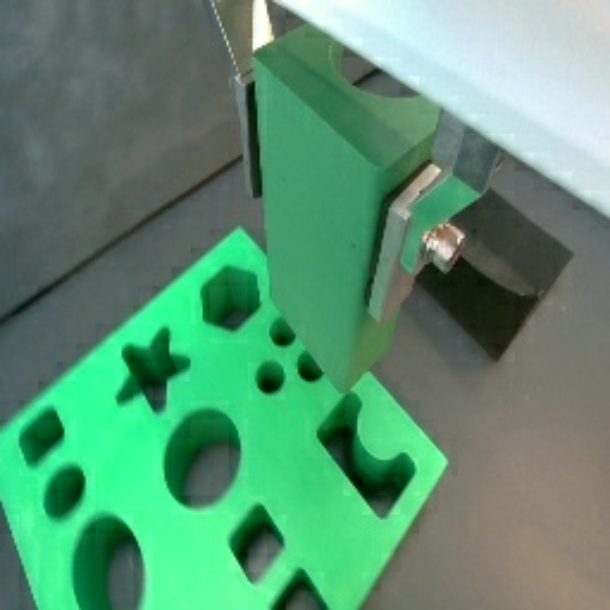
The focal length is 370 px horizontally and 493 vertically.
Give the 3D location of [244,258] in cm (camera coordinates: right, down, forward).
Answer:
(-4.8, -3.3, 33.2)

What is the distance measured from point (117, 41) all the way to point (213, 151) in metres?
0.126

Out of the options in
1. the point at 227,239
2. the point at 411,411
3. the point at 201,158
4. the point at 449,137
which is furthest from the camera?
the point at 201,158

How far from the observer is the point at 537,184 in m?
0.444

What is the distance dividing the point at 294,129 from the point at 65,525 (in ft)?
0.776

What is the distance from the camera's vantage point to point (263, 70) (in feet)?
0.421

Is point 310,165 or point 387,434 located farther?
point 387,434

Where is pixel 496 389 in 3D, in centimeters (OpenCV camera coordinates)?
(17.6, 5.4, 32.8)

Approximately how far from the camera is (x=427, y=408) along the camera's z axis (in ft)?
1.054

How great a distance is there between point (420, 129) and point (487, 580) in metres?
0.258

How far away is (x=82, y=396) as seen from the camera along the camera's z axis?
0.275 metres

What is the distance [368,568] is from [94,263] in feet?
1.144

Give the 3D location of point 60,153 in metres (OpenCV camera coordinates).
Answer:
(-0.240, -0.117, 0.374)

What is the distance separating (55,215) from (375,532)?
372 mm

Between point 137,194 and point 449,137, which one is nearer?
point 449,137

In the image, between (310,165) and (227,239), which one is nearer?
(310,165)

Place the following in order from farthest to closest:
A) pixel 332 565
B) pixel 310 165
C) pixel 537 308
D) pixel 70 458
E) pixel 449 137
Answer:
pixel 537 308
pixel 70 458
pixel 332 565
pixel 310 165
pixel 449 137

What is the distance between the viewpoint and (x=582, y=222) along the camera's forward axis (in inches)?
16.36

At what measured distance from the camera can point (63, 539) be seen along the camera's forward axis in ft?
0.763

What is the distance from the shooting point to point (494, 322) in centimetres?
32.3

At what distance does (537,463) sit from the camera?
0.299 m

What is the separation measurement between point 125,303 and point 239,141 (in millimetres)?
200

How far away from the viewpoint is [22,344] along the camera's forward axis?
1.163 feet
